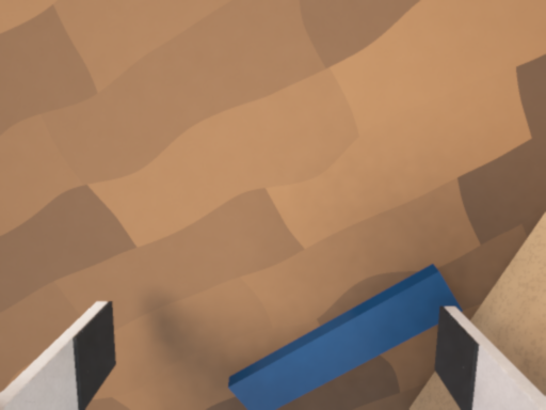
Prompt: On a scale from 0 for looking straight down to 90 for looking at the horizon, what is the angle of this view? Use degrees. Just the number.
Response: 20

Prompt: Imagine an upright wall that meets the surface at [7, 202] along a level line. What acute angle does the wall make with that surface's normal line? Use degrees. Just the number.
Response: 0

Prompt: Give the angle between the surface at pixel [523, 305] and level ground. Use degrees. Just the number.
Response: 90

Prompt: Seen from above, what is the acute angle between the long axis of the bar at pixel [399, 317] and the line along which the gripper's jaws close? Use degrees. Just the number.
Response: 34

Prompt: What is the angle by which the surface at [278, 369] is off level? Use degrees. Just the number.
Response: 0

